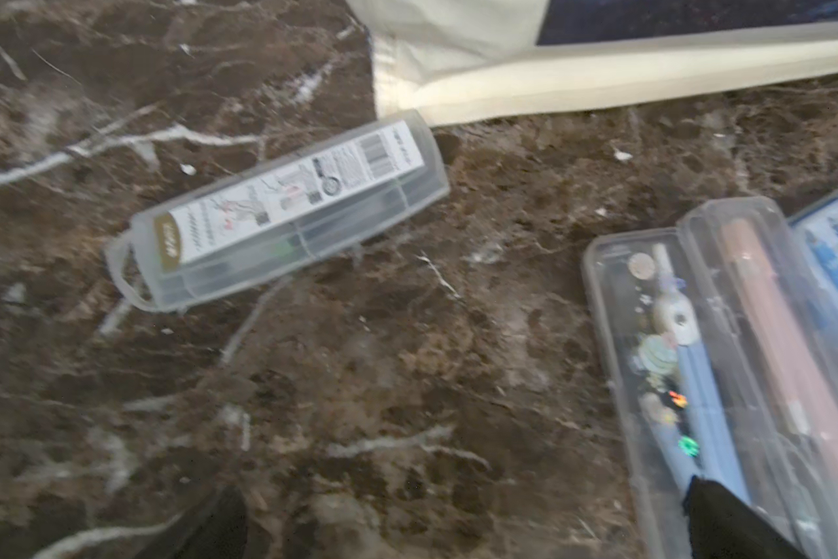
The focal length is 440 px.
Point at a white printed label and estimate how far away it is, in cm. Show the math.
Pixel: (288, 192)
Edge pixels: (158, 245), (413, 139)
Span in pixels = sqrt((413 - 158)^2 + (245 - 139)^2) = 276 px
Physical span: about 11.0 cm
Distance = focal length * physical span / span in pixels = 440 * 11.0 / 276 = 17.5 cm
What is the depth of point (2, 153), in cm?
21.0
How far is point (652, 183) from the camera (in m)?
0.205
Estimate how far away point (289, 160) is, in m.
0.188
